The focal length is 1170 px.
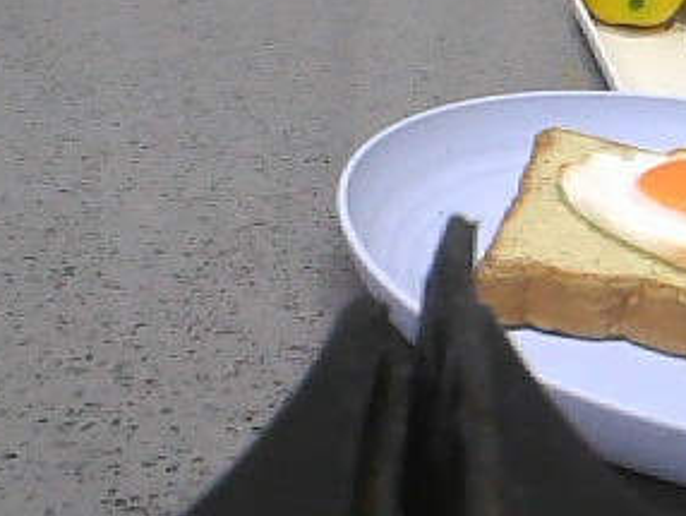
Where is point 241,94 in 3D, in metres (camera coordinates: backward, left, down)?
(-0.508, 0.044, -0.070)

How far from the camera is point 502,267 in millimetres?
319

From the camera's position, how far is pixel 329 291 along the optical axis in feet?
1.157

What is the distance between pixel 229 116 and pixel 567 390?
0.863ft

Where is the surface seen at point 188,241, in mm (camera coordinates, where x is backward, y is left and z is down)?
(-378, 49, -6)

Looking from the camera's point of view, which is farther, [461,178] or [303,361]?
[461,178]

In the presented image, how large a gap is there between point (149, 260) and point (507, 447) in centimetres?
28.3

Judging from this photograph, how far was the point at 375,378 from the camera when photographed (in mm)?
107

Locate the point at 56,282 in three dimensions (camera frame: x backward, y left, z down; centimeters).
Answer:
(-34.9, 8.2, 0.6)

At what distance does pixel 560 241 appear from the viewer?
332 millimetres

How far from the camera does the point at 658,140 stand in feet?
1.415

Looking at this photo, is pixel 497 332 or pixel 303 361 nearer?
pixel 497 332

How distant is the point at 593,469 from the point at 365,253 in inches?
8.82

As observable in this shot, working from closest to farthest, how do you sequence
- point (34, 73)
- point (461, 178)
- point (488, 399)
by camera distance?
point (488, 399) → point (461, 178) → point (34, 73)

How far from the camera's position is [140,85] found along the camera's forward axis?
510 millimetres

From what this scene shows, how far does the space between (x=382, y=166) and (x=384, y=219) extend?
21 millimetres

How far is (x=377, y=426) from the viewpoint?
0.340ft

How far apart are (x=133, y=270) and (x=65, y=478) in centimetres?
9.8

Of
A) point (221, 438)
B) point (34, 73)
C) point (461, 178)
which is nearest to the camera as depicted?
point (221, 438)

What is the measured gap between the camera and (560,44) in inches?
24.12

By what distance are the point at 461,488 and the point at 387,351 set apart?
0.026 metres

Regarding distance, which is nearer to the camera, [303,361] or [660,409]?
[660,409]

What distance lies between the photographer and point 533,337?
1.056 feet
